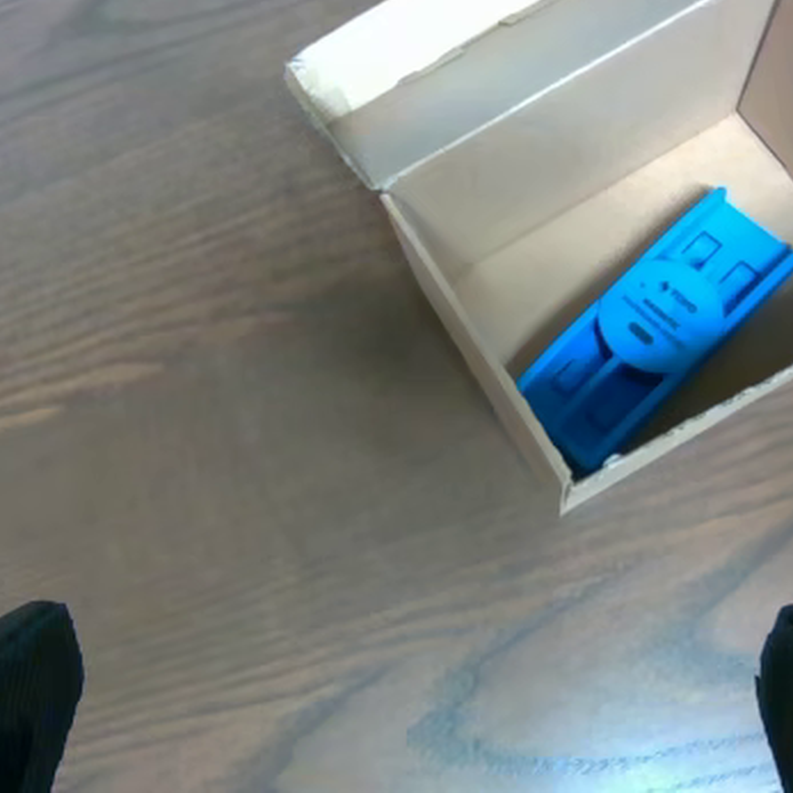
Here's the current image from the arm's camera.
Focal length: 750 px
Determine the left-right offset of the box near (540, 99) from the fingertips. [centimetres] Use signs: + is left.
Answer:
-5.3
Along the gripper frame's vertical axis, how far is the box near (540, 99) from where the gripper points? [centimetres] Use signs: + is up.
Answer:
4.3
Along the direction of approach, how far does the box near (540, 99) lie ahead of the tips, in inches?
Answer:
9.9
